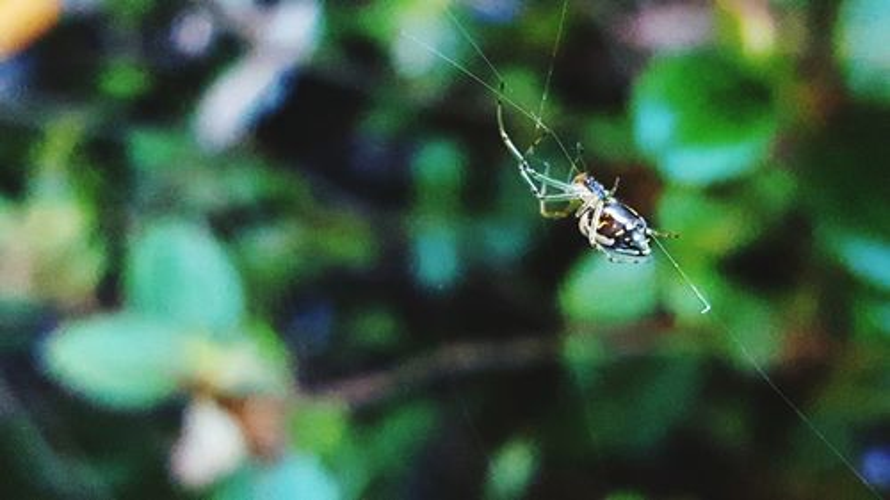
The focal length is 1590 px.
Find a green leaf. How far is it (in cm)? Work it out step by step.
Position in the image: (702, 118)
Endpoints: (632, 95), (771, 141)
Size in pixels = √((771 − 632)² + (141 − 95)²) = 146 px
Physical size ≈ 2.2 cm
Distance from the camera = focal length × physical size / size in pixels = 1590 × 2.2 / 146 = 24.0 cm
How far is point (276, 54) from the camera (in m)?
0.309
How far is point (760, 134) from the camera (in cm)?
23.4
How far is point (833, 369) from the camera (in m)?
0.256
